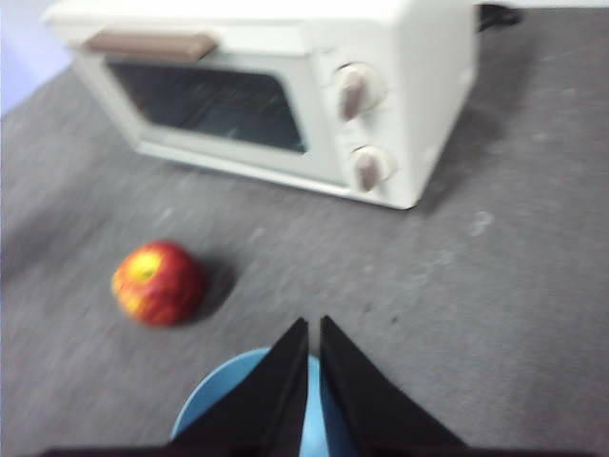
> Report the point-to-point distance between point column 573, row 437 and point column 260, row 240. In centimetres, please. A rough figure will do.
30 centimeters
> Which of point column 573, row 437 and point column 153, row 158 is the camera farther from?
point column 153, row 158
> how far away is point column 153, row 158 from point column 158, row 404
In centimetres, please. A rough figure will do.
33 centimeters
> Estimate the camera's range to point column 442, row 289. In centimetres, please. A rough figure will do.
36 centimeters
